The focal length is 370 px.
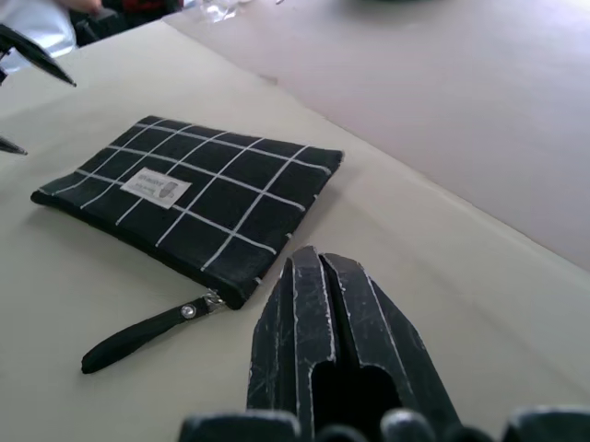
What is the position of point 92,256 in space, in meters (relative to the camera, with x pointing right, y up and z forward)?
(-0.139, -0.025, 0.255)

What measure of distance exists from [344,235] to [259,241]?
0.170 ft

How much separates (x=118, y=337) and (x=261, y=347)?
0.16 metres

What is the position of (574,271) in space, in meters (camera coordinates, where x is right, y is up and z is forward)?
(0.140, -0.025, 0.177)

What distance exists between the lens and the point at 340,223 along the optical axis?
0.23 m

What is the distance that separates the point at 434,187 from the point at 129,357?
0.687 feet

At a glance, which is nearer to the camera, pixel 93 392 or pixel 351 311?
pixel 351 311

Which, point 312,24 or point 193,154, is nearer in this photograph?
point 193,154

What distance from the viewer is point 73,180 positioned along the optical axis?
30.7 centimetres

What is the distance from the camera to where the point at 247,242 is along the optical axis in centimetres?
22.2

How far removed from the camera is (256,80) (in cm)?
40.9

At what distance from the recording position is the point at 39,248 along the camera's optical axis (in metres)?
0.27

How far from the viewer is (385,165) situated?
26.4cm

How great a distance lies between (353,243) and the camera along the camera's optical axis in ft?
0.71

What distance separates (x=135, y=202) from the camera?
0.26 m

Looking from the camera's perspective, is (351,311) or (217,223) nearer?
(351,311)

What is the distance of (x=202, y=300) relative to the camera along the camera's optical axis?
208mm

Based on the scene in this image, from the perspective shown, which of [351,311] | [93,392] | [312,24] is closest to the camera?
[351,311]

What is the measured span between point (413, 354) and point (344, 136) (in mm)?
256

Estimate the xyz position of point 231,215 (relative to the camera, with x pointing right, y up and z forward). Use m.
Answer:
(-0.038, 0.003, 0.237)

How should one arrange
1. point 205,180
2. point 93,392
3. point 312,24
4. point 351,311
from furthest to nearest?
point 312,24 > point 205,180 > point 93,392 > point 351,311

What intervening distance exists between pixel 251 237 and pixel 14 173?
288 mm

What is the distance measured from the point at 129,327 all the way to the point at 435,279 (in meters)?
0.17
